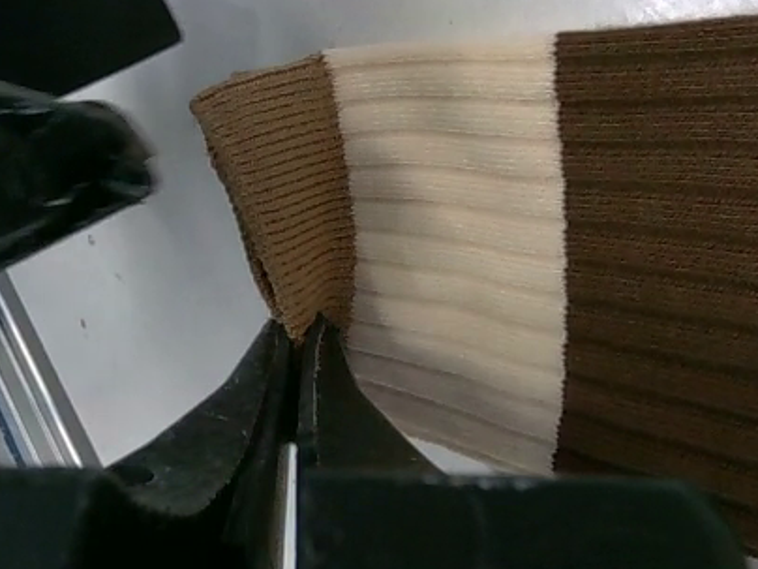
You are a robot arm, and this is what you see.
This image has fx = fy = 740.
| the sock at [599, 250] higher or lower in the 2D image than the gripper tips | higher |
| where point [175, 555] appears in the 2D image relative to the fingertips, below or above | below |
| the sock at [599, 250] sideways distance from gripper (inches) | right: 1.9 |
